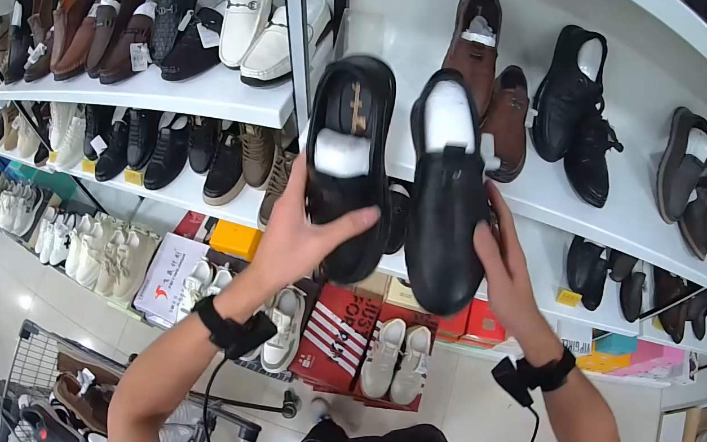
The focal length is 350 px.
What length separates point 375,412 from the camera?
1.360 metres

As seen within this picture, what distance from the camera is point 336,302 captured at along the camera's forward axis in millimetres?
1133

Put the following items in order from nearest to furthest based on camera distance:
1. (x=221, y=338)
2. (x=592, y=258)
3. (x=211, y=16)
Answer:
(x=221, y=338)
(x=211, y=16)
(x=592, y=258)

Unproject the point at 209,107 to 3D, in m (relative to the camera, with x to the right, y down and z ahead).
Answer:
(-0.248, -0.201, 0.546)

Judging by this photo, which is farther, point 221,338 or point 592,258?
point 592,258

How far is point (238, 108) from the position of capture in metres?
0.536

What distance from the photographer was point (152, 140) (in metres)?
0.888

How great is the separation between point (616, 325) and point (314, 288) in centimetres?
103.6

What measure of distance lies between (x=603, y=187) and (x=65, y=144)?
1.563 metres

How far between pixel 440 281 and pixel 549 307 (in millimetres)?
815

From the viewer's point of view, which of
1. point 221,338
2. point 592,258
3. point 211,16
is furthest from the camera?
point 592,258

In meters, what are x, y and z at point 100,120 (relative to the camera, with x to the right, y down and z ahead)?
(-0.817, -0.342, 0.881)

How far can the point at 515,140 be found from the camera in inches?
20.40

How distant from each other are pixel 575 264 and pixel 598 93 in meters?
0.563

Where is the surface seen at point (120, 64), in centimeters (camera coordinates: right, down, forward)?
(-45.7, -31.9, 52.5)

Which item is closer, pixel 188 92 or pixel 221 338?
pixel 221 338

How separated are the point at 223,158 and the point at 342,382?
76.1 cm

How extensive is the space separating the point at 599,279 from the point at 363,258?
35.66 inches

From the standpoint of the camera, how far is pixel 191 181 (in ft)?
2.984

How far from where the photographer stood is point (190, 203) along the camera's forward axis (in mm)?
915

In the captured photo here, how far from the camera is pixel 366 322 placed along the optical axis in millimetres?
1100

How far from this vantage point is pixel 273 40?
519 mm
